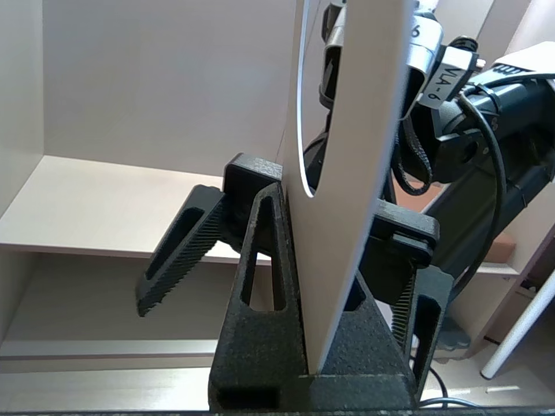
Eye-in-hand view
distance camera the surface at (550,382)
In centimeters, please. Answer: 151.5 cm.
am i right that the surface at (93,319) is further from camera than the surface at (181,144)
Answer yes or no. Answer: No.
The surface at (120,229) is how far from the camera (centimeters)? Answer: 91.4 cm.
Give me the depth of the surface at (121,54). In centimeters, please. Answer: 104.0 cm.
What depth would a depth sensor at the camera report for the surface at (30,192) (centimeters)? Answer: 91.7 cm.
